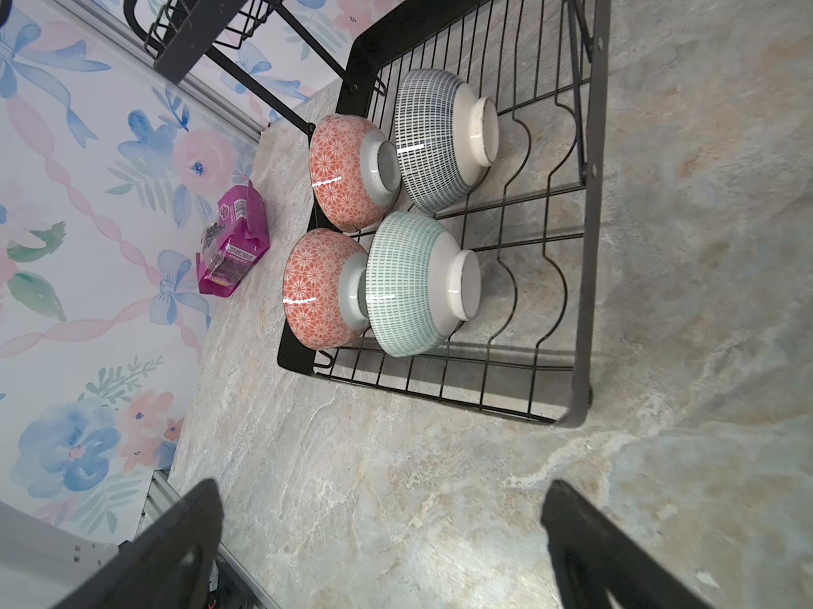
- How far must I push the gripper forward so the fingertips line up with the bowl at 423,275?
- The fingertips would draw level with the bowl at 423,275 after a forward move of 163 mm.
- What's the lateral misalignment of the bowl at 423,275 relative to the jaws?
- Compared with the fingertips, the bowl at 423,275 sits off to the side by 24 mm right.
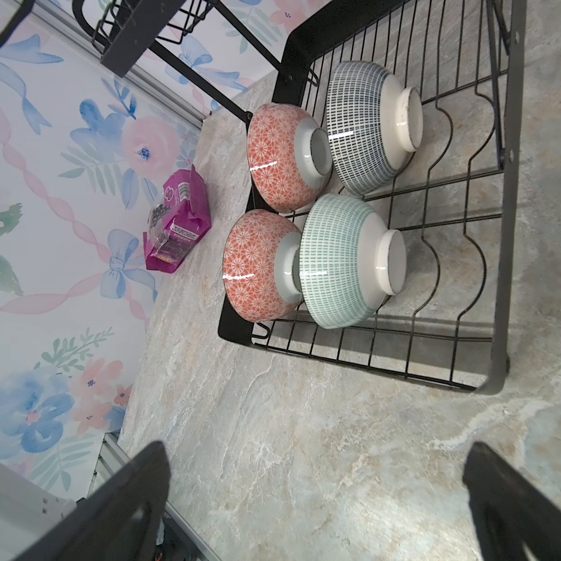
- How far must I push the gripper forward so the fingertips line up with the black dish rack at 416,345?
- The fingertips would draw level with the black dish rack at 416,345 after a forward move of 167 mm.
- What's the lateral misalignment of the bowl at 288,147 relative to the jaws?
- Compared with the fingertips, the bowl at 288,147 sits off to the side by 37 mm left.
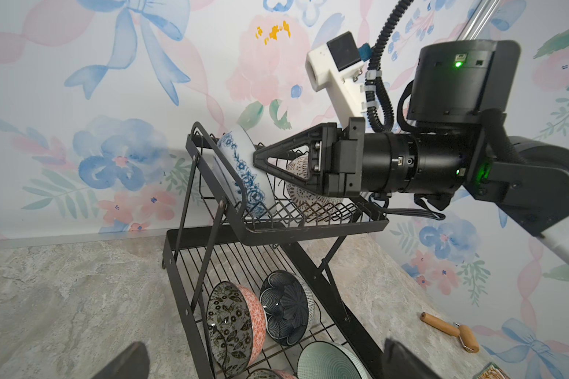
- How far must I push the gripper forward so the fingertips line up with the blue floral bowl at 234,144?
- The fingertips would draw level with the blue floral bowl at 234,144 after a forward move of 220 mm.
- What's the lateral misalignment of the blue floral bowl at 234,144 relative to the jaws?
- Compared with the fingertips, the blue floral bowl at 234,144 sits off to the side by 37 mm left.
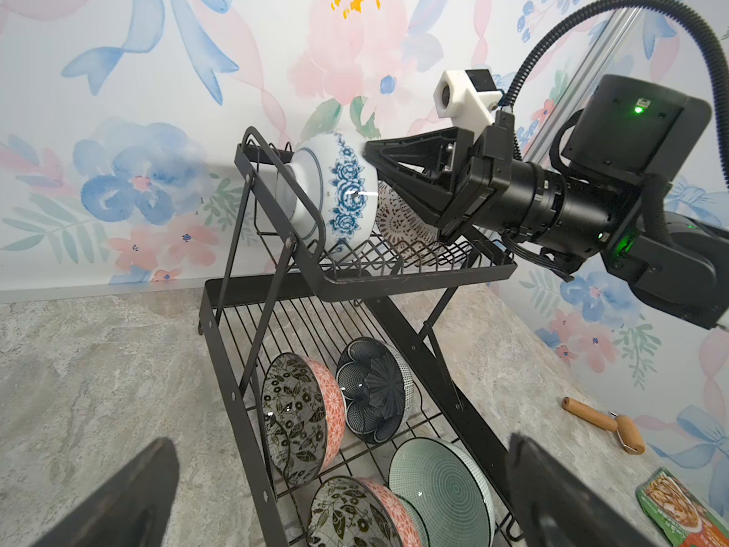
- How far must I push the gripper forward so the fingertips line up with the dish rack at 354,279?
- The fingertips would draw level with the dish rack at 354,279 after a forward move of 148 mm.
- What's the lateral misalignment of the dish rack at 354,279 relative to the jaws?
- Compared with the fingertips, the dish rack at 354,279 sits off to the side by 6 mm right.
